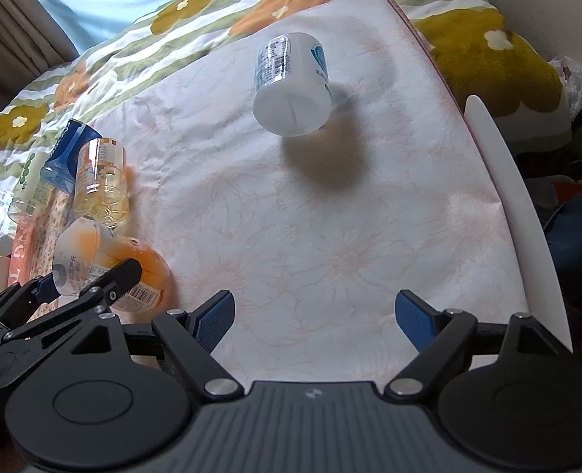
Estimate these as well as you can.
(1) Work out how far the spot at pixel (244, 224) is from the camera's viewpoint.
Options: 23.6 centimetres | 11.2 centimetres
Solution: 23.6 centimetres
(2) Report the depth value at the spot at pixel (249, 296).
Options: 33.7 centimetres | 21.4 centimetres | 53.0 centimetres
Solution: 21.4 centimetres
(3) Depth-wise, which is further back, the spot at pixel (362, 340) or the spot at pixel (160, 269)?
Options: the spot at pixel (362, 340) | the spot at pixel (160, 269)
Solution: the spot at pixel (160, 269)
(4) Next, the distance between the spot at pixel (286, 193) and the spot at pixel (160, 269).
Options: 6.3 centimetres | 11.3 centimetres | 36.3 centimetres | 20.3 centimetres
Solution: 11.3 centimetres
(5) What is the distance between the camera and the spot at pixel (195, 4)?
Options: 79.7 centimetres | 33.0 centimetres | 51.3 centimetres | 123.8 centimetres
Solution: 79.7 centimetres
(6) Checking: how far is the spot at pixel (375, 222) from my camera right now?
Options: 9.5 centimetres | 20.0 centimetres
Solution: 20.0 centimetres
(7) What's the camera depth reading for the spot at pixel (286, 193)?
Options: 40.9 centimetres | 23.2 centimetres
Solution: 23.2 centimetres
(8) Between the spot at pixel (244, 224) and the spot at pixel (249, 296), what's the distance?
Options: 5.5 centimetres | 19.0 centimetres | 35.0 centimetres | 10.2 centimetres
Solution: 5.5 centimetres
